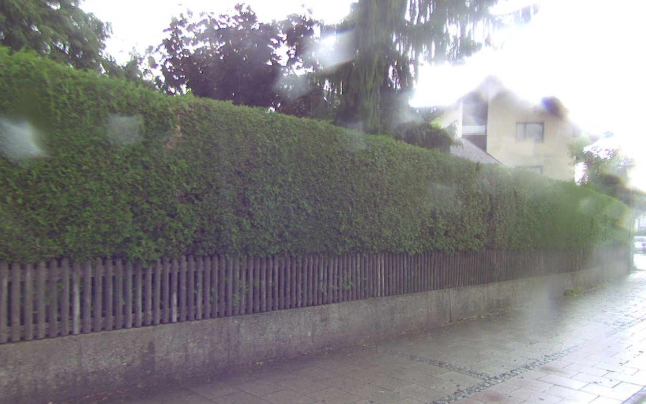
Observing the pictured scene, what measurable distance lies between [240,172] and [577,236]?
10.8 metres

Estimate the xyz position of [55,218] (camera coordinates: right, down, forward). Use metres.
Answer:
(-2.01, 0.11, 3.58)

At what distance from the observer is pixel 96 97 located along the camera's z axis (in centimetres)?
396

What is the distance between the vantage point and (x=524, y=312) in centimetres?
917

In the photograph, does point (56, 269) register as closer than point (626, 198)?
Yes

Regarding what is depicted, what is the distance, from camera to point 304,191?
554 cm

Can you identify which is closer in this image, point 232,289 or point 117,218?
point 117,218

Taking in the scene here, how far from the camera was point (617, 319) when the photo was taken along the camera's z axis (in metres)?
8.94

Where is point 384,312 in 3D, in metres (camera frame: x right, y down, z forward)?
(0.79, 1.39, 6.68)

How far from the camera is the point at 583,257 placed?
13742 millimetres

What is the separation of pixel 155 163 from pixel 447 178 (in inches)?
193

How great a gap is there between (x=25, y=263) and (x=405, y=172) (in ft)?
16.2

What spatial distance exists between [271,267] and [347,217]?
4.06 ft

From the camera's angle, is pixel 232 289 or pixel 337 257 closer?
pixel 232 289

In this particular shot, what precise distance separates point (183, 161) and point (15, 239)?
153 cm

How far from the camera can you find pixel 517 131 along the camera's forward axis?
123ft

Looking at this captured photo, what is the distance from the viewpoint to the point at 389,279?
691 cm

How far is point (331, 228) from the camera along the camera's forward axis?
5887 millimetres

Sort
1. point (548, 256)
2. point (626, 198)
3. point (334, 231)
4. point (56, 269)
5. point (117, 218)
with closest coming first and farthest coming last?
point (56, 269), point (117, 218), point (334, 231), point (548, 256), point (626, 198)

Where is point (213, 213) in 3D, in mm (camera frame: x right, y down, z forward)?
(-1029, 108, 4668)

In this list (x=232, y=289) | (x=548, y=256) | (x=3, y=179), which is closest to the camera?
(x=3, y=179)

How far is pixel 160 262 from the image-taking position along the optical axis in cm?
428

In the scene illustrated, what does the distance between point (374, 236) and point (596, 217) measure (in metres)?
10.4
